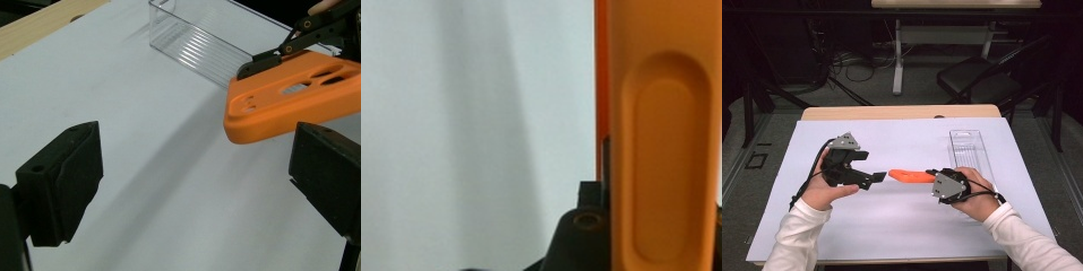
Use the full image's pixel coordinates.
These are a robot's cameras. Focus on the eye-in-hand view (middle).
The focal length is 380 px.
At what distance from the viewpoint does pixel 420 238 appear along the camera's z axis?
176mm

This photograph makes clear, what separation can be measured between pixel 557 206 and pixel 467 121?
0.070 metres

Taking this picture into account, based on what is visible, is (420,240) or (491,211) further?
(491,211)

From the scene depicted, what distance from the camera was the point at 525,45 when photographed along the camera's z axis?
258mm

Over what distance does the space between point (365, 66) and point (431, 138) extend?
4.4cm

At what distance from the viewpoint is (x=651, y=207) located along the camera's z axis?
0.045 m

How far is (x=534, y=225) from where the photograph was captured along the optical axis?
21.0 centimetres

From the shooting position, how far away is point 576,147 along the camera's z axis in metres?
0.250

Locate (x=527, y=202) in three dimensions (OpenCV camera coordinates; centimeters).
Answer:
(-0.7, 3.8, 21.3)

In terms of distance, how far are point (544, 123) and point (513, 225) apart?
7.0cm

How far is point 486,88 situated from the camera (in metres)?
0.226

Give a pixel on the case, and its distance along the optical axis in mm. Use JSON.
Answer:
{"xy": [665, 63], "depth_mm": 39}

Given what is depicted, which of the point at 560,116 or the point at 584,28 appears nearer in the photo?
the point at 560,116

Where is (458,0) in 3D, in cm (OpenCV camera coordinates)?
(-4.8, -8.1, 23.9)

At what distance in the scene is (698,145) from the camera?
4.2cm

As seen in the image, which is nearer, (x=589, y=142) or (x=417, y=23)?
(x=417, y=23)

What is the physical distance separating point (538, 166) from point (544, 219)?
3.2 cm

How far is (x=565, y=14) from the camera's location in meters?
0.297
